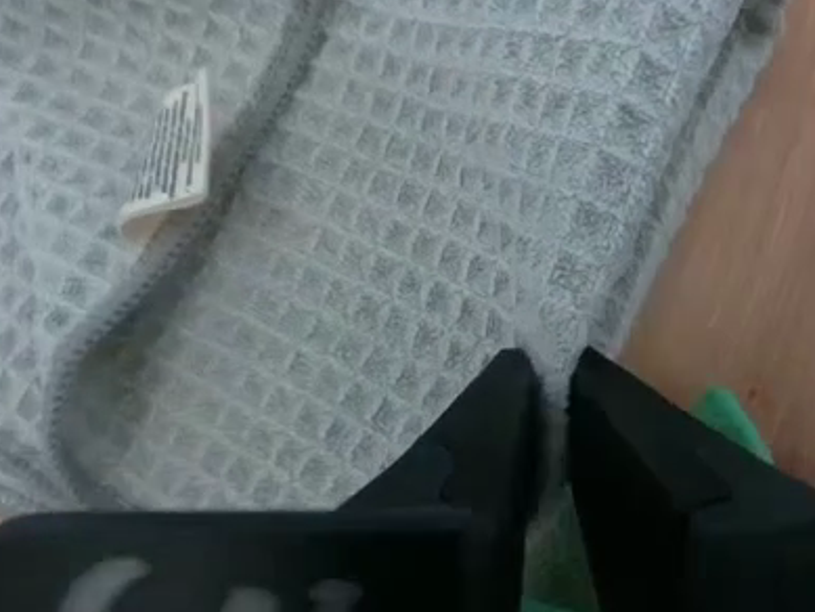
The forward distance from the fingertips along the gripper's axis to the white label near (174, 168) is 1.0 in.
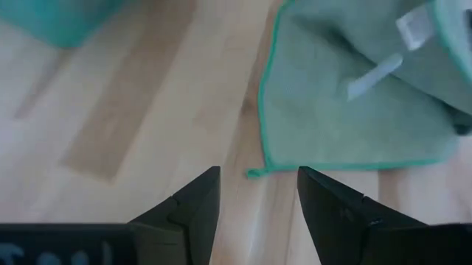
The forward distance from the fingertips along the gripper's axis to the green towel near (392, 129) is 7.5 in.
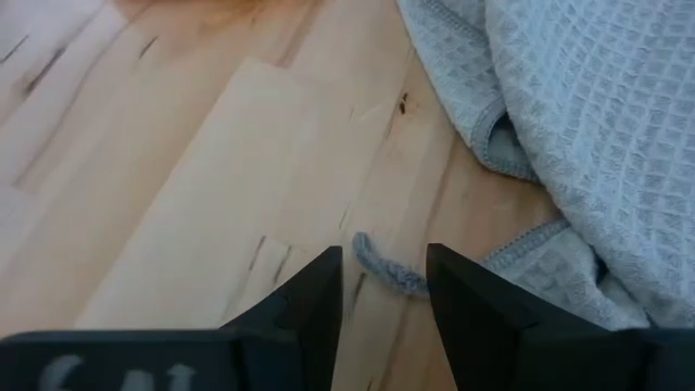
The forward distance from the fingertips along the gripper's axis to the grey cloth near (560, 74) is 1.7 in.
